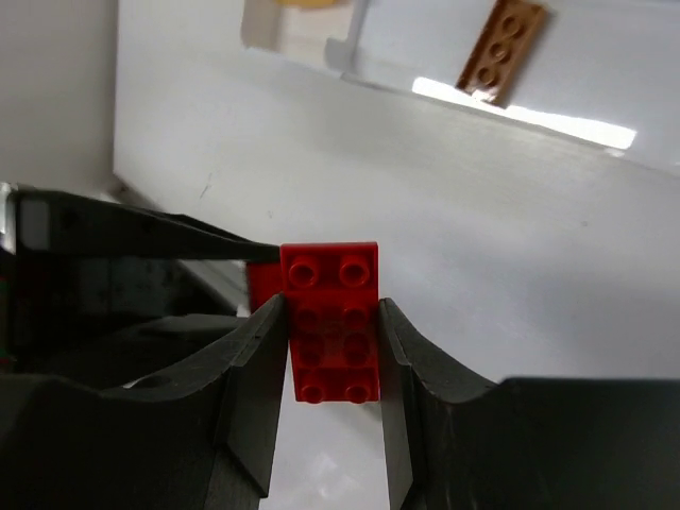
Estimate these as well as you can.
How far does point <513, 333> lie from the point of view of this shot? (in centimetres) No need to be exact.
31 centimetres
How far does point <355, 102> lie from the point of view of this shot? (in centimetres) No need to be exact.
36 centimetres
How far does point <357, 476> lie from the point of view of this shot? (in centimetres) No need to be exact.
43 centimetres
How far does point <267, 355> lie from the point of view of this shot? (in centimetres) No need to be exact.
11 centimetres
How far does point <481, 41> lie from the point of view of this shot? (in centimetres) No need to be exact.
28 centimetres
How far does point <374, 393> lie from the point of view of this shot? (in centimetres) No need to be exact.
15 centimetres
